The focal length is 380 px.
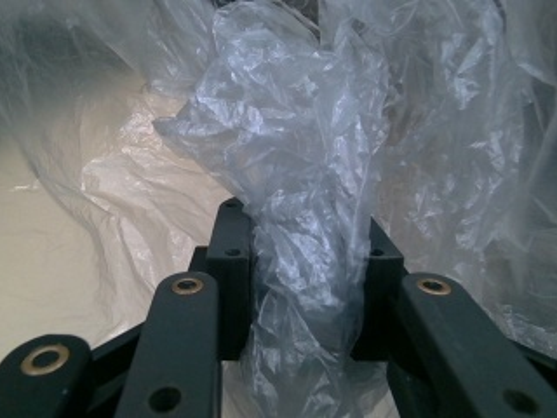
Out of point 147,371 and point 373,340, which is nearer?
point 147,371

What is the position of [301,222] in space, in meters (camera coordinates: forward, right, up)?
(0.089, 0.005, -0.003)

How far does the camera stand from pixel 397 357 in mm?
80

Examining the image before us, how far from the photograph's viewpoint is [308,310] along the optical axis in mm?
81

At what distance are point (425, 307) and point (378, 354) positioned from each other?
0.077 ft

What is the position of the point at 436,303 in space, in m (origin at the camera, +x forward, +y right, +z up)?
(0.070, 0.029, -0.017)

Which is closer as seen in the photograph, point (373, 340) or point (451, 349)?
point (451, 349)

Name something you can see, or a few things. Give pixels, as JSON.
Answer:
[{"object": "film", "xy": [298, 131]}]

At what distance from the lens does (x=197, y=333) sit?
6.2cm

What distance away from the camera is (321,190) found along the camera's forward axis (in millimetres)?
90

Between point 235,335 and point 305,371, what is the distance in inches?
0.68

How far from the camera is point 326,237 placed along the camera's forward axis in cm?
8.7

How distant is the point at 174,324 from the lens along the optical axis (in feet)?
0.208

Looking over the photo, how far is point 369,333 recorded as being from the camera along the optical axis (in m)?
0.085

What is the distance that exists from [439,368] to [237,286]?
1.61 inches

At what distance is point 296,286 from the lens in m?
0.083
